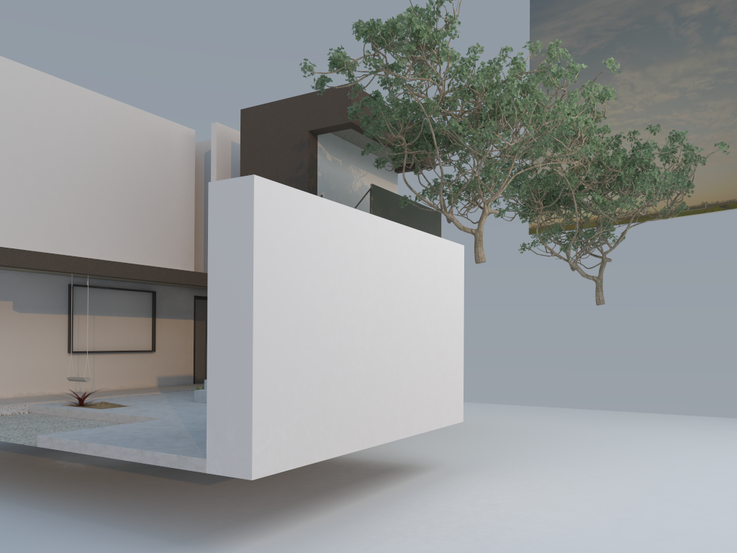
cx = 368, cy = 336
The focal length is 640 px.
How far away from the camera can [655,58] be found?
64.8ft

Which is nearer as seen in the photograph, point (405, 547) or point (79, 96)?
point (405, 547)

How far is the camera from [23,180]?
36.4ft

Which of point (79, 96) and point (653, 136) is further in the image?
point (653, 136)

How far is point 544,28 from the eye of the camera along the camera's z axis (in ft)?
73.0

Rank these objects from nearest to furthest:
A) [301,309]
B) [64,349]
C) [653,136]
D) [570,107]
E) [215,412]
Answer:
[215,412]
[301,309]
[570,107]
[64,349]
[653,136]

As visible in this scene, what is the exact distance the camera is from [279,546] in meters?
5.31

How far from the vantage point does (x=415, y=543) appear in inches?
212

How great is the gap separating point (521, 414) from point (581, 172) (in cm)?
586

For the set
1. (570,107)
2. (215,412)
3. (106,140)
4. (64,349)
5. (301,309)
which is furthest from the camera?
(106,140)

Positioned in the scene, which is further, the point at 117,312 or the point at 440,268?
the point at 117,312

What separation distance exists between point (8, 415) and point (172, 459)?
484cm

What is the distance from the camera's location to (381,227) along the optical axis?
660 centimetres

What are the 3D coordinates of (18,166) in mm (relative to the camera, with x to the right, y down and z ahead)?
(-6072, -2945, 11020)

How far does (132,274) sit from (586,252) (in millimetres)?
11654

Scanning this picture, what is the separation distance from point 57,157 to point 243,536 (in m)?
9.14

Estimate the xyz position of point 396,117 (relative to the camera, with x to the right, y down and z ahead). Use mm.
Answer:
(419, -3321, 9614)

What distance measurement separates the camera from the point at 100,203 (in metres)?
12.4

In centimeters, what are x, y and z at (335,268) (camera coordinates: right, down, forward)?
(-31, -63, 587)

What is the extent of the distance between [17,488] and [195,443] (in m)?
2.89

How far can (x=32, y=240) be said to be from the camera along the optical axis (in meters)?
11.2

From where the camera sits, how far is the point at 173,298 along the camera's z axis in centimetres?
1398

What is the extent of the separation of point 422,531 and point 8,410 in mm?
6616
